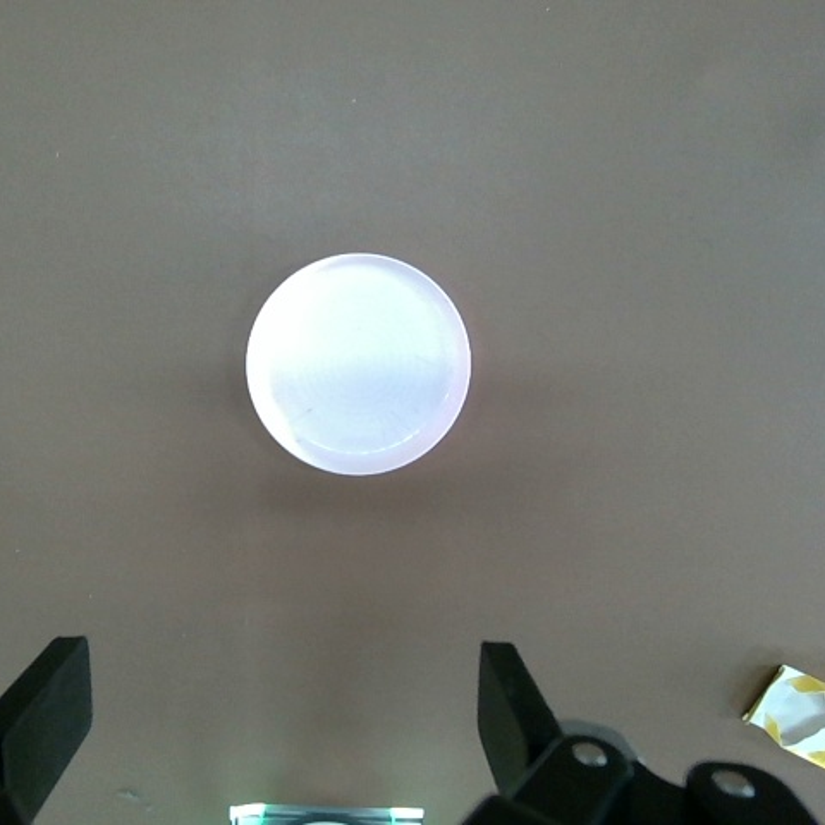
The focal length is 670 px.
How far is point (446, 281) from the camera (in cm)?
55.0
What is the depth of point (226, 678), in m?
0.638
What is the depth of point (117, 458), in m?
0.589
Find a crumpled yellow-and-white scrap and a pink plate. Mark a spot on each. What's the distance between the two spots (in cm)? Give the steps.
Crumpled yellow-and-white scrap: pixel (812, 717), depth ≈ 61.2 cm
Pink plate: pixel (358, 363), depth ≈ 56.5 cm
Difference across the image ≈ 53.4 cm
Depth difference = 61.2 − 56.5 = 4.7 cm
Total distance = √(difference across the image² + depth difference²) = √(53.4² + 4.7²) = 53.6 cm
